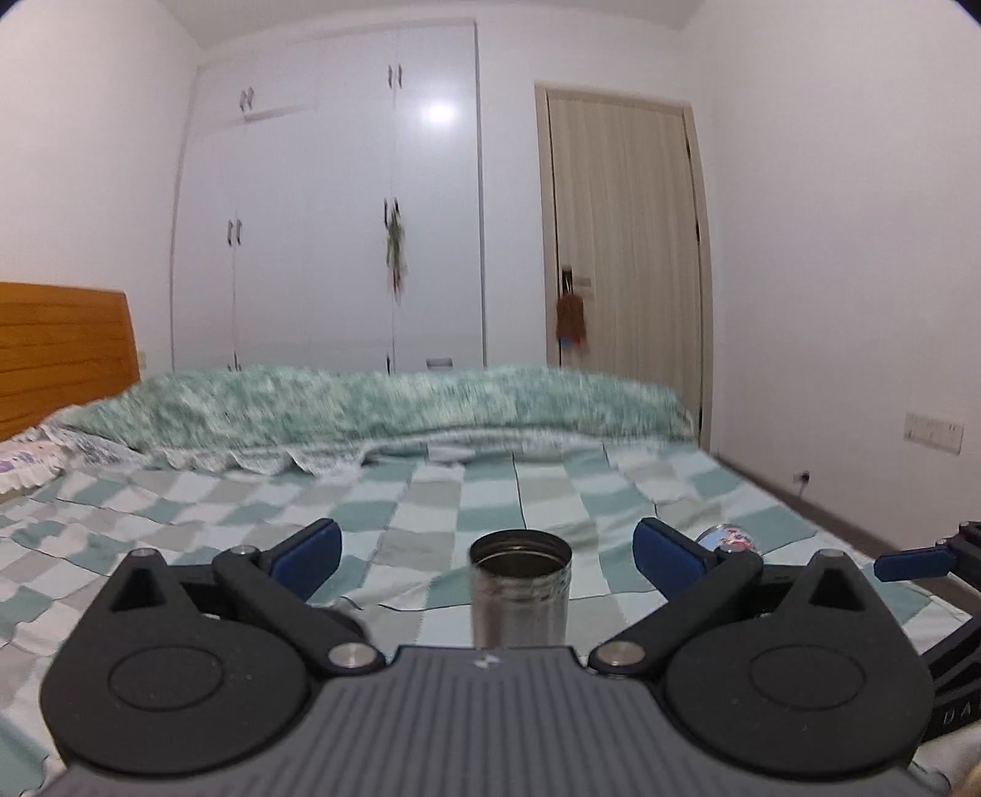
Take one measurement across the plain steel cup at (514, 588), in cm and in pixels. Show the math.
True span ~ 5.9 cm
Opposite edges: (470, 590), (570, 586)
Span in the image = sqrt((570 - 470)**2 + (590 - 586)**2) = 100 px
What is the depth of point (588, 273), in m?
2.173
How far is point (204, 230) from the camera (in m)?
1.999
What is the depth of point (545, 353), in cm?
222.0
